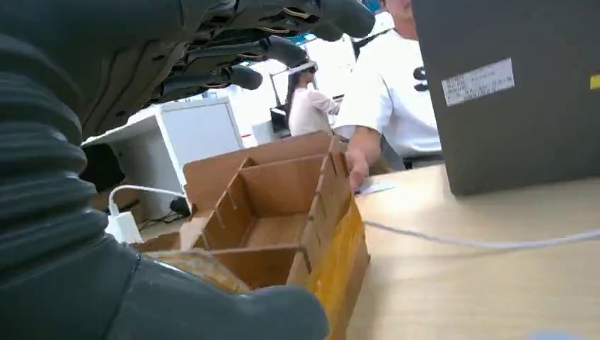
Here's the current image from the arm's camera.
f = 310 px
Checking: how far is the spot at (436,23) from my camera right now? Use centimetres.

35.5

